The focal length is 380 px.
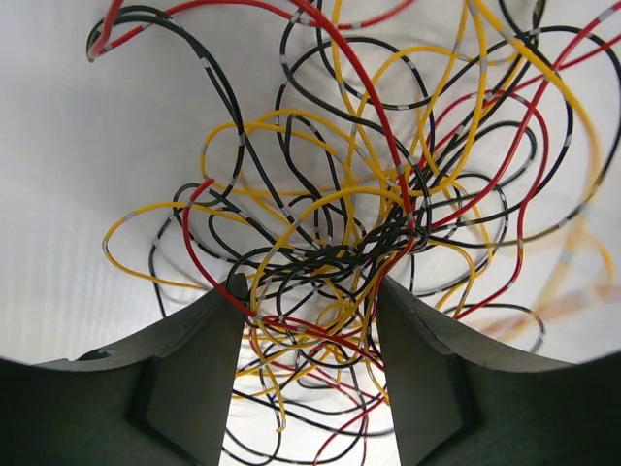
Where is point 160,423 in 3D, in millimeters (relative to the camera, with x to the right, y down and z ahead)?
(-28, 33, 68)

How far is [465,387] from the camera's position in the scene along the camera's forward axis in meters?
0.06

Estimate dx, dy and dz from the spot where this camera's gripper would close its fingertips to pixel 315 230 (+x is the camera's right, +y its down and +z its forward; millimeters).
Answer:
(3, -20, 1)

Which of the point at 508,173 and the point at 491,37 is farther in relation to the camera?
the point at 508,173

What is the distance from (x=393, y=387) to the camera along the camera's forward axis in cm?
11.6

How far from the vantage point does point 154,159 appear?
127mm

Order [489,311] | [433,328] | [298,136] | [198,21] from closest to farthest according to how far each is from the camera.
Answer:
[433,328] → [198,21] → [298,136] → [489,311]

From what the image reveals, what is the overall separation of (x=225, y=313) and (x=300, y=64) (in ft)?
0.27

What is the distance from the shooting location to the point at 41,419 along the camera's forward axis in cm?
4.4

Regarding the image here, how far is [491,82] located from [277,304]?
11.7 centimetres

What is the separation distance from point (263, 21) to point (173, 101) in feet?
0.12

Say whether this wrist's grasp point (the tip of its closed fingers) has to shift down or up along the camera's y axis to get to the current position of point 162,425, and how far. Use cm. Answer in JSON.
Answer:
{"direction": "down", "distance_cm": 1.7}

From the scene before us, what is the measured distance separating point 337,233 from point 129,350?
9.4 centimetres

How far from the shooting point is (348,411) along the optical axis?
0.675ft

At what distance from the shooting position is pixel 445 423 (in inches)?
2.76

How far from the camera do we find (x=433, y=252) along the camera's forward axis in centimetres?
16.7

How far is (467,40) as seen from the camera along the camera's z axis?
0.12 m

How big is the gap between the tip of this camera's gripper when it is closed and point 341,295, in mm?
19

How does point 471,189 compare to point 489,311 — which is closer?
point 471,189

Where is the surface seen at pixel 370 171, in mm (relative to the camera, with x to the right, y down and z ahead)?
(21, -25, 143)

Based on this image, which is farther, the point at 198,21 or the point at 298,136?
the point at 298,136

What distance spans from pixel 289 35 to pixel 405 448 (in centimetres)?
12.4

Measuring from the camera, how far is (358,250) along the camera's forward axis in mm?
146

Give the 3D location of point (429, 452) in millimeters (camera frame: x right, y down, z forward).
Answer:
(25, 46, 81)

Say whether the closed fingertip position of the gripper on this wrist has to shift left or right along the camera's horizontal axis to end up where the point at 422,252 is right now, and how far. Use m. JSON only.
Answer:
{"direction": "right", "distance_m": 0.049}

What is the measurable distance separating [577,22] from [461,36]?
0.139 feet

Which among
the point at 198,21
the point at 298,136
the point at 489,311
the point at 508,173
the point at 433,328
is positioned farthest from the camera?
the point at 489,311
